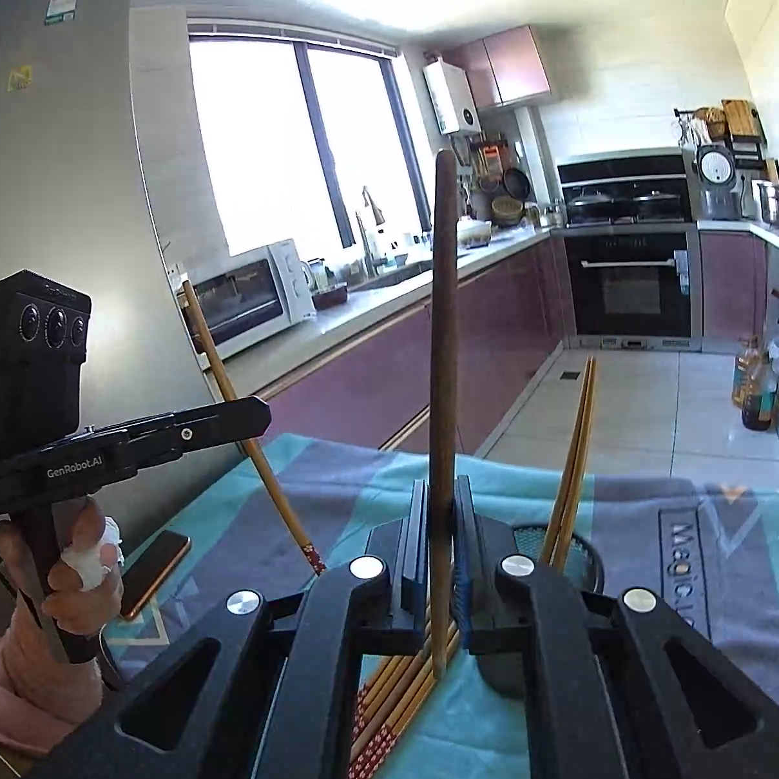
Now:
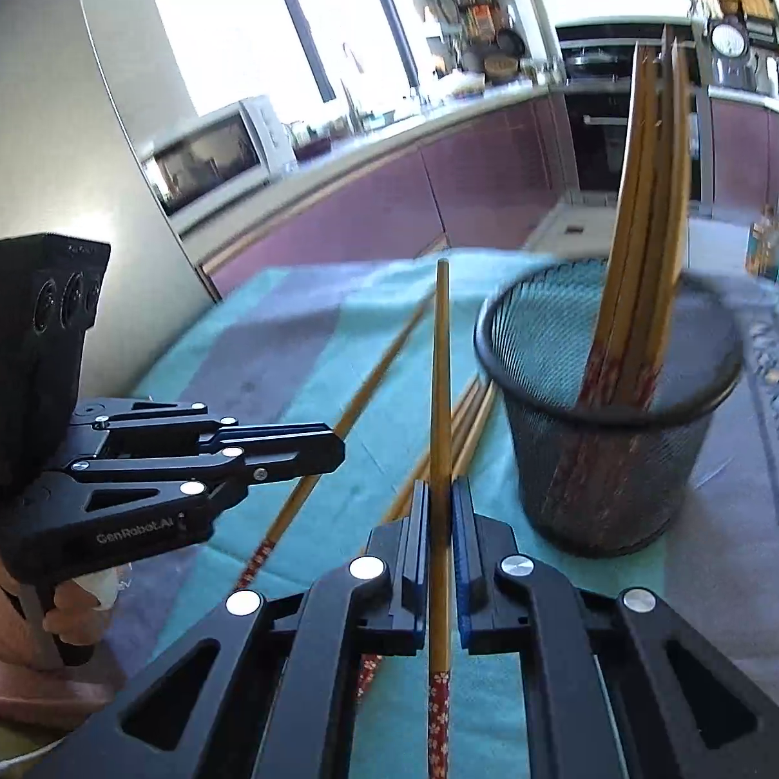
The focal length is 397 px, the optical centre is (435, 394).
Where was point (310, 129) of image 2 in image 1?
[328, 271]
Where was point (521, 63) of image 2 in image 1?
[526, 205]
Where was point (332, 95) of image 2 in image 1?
[351, 240]
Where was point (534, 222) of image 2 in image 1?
[533, 368]
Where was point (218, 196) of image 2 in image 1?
[243, 341]
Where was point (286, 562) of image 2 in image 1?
hidden
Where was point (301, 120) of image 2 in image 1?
[320, 258]
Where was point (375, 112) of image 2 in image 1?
[389, 256]
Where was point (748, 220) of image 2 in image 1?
[735, 350]
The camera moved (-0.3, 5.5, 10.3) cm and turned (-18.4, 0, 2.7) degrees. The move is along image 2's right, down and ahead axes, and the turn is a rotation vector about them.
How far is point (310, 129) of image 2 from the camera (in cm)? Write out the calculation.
In image 1: (328, 271)
Lens distortion: too large to triangulate
Depth ≈ 120.7 cm
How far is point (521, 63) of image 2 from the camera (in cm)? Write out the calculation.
In image 1: (526, 205)
Lens distortion: too large to triangulate
Depth ≈ 184.6 cm
